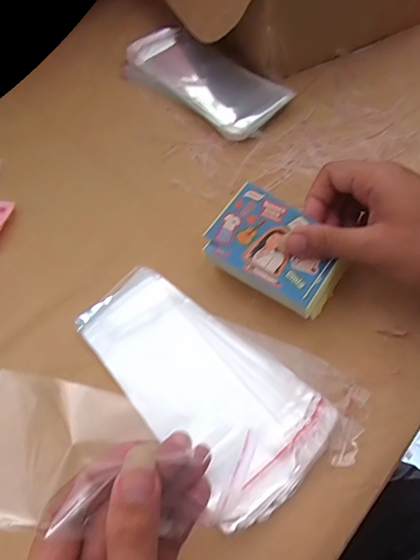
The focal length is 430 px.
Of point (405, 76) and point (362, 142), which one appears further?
point (405, 76)

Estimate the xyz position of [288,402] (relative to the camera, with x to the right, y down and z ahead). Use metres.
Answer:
(0.054, 0.084, 0.298)

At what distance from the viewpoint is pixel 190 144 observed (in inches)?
16.81

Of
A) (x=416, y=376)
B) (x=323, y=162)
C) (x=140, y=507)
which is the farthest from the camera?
(x=323, y=162)

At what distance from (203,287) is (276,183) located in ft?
0.408

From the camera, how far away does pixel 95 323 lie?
0.331 metres

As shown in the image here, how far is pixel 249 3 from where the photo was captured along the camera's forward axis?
1.328 feet

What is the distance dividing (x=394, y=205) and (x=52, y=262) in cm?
27.2

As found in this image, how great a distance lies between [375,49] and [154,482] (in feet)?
1.655

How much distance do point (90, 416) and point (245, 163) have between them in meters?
0.282

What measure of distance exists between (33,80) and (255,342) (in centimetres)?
40.7

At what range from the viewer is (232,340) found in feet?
1.080

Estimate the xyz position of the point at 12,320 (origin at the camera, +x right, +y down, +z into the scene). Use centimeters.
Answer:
(-15.6, 3.2, 34.2)

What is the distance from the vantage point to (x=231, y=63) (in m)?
0.469

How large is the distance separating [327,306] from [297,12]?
0.286 m

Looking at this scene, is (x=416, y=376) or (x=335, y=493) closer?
(x=335, y=493)

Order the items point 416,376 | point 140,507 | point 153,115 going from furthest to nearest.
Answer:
point 153,115 → point 416,376 → point 140,507

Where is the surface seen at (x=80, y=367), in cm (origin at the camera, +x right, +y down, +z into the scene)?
(-9.7, 6.5, 32.3)

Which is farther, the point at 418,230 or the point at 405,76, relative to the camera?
the point at 405,76

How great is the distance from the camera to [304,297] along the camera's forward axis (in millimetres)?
309

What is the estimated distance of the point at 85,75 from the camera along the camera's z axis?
0.502 metres

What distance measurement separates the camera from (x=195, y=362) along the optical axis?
32.1 centimetres

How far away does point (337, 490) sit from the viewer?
0.276 m
